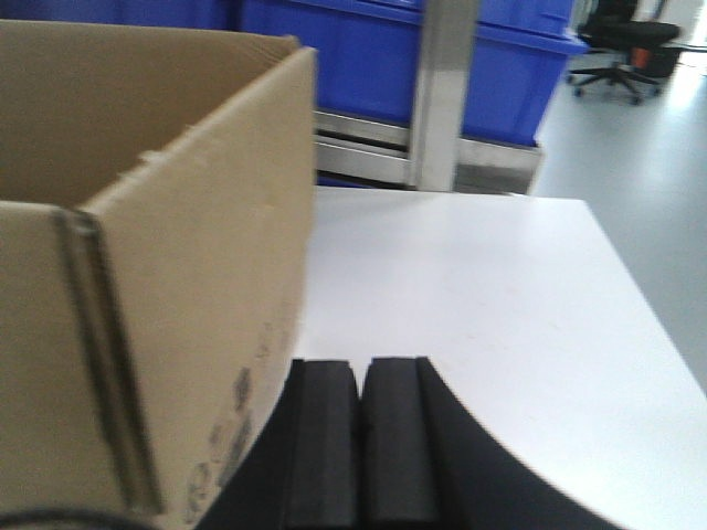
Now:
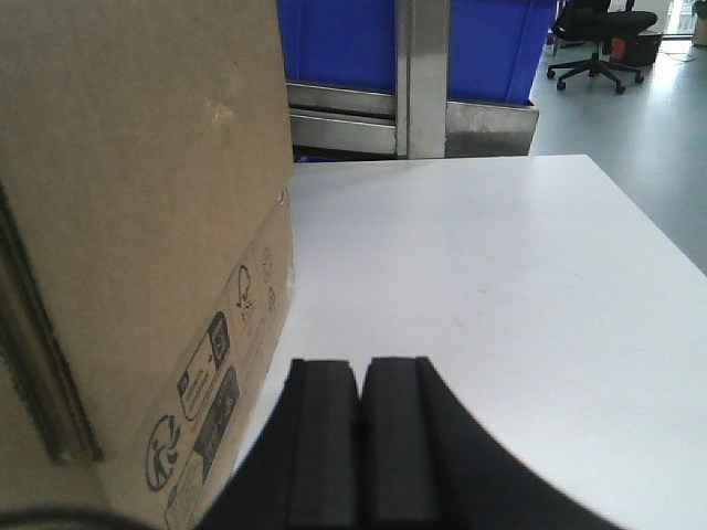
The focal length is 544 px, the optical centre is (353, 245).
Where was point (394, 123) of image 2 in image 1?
[407, 155]
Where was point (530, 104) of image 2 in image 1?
[536, 145]
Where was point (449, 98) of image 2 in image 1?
[460, 136]
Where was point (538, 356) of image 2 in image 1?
[513, 405]
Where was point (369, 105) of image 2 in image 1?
[385, 135]
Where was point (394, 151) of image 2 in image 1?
[405, 181]
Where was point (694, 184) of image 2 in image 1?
[697, 206]
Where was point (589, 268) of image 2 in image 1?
[568, 322]
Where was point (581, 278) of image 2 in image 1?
[560, 332]
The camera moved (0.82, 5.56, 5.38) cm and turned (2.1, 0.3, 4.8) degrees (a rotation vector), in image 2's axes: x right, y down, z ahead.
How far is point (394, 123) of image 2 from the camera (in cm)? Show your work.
Match in image 1: (407, 155)
Lens distortion: small
Corrected for the turn = (407, 155) rotated by (-2.1, -0.3, -4.8) degrees = (397, 171)
Parallax in y = 171 - 123 = 48 px
Pixels from centre = 171 - 245 = -74 px
Depth = (focal length * move down - pixels from centre * move ahead) / parallax = (544 * 5.56 - (-74) * 5.38) / 48 = (3024.64 - (-398.12)) / 48 = 3422.76 / 48 = 71.3 cm
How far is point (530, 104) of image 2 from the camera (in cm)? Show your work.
Match in image 1: (536, 145)
Lens distortion: small
Corrected for the turn = (536, 145) rotated by (-2.1, -0.3, -4.8) degrees = (524, 151)
Parallax in y = 151 - 104 = 47 px
Pixels from centre = 151 - 245 = -94 px
Depth = (focal length * move down - pixels from centre * move ahead) / parallax = (544 * 5.56 - (-94) * 5.38) / 47 = (3024.64 - (-505.72)) / 47 = 3530.36 / 47 = 75.1 cm
